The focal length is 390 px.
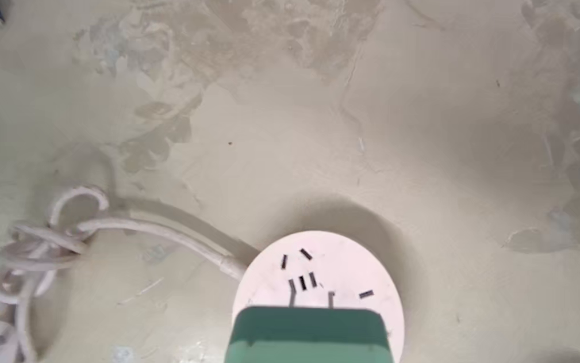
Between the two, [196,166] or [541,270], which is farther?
[196,166]

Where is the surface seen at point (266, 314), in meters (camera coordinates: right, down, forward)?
(-0.006, 0.033, 0.102)

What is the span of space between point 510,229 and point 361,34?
0.152 m

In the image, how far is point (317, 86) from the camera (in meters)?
0.267

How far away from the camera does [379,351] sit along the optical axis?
0.301 ft

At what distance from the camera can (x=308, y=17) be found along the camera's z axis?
10.78 inches

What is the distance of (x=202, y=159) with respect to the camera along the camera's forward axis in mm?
278

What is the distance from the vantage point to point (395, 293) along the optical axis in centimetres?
21.5

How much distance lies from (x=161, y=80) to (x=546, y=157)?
0.868 feet

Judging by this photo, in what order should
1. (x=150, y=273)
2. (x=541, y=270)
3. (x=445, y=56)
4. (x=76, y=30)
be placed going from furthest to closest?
(x=76, y=30) → (x=150, y=273) → (x=445, y=56) → (x=541, y=270)

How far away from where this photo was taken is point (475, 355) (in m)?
0.229

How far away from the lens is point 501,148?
0.239 m

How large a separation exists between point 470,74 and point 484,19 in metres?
0.036

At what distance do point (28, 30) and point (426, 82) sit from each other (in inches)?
12.13

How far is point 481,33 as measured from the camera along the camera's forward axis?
0.819ft

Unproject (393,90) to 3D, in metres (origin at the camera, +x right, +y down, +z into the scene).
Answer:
(0.069, -0.057, 0.257)

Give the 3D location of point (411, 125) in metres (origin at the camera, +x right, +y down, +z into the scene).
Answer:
(0.080, -0.034, 0.252)

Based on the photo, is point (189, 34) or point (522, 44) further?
point (189, 34)

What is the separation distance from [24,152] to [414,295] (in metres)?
0.302

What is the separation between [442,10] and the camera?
256mm

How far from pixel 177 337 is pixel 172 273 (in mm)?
40

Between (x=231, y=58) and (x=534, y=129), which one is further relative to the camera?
(x=231, y=58)

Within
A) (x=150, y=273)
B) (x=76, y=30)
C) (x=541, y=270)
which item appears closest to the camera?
(x=541, y=270)
